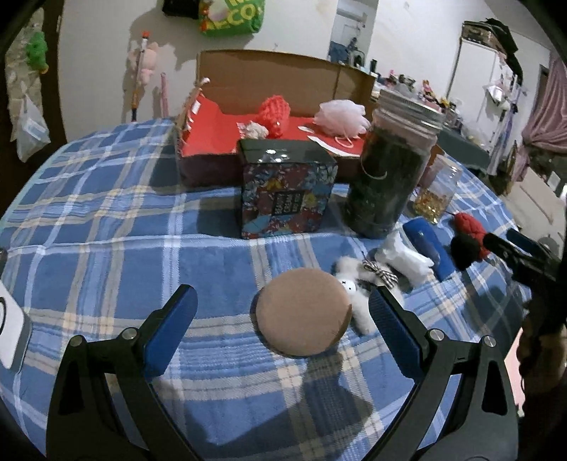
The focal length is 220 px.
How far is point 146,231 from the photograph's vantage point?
0.153 meters

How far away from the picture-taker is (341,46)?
2808mm

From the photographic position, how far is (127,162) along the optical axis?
0.222m

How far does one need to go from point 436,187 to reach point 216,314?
25.2 cm

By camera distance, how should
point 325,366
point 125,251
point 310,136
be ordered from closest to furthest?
point 325,366
point 125,251
point 310,136

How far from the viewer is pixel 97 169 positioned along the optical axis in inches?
8.18

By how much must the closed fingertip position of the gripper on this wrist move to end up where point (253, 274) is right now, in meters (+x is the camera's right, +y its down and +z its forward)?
(-0.019, -0.003, 0.015)

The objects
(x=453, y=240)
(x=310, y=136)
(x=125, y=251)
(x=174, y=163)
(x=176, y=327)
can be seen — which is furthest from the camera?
(x=310, y=136)

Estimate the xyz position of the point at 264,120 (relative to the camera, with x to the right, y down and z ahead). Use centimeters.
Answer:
(-2.4, -15.1, 28.6)

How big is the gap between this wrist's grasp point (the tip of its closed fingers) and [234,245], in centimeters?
5.0

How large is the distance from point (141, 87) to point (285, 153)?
1.258 m

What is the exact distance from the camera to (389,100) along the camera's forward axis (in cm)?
12.2

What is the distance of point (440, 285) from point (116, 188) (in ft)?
1.123

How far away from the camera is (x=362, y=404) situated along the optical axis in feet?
0.286

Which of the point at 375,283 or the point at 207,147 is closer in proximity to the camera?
the point at 375,283

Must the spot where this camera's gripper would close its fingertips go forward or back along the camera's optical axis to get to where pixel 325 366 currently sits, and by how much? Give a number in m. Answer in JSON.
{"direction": "back", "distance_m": 0.026}

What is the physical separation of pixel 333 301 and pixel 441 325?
103 mm

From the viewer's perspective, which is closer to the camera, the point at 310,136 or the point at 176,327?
the point at 176,327

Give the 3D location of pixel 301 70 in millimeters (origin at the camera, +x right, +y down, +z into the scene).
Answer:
(38, -305, 349)

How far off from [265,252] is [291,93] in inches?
14.24

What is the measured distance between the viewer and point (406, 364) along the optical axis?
0.200 ft

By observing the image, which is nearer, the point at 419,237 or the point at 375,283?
the point at 375,283

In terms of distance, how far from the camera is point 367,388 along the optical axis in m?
0.094

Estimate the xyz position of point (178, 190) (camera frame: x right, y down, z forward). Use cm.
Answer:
(-10.2, -3.6, 19.7)

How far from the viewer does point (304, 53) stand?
3.230ft

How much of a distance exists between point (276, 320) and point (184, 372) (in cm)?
6.0

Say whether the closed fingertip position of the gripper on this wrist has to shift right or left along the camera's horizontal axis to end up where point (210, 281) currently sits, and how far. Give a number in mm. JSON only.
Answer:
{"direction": "left", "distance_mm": 46}
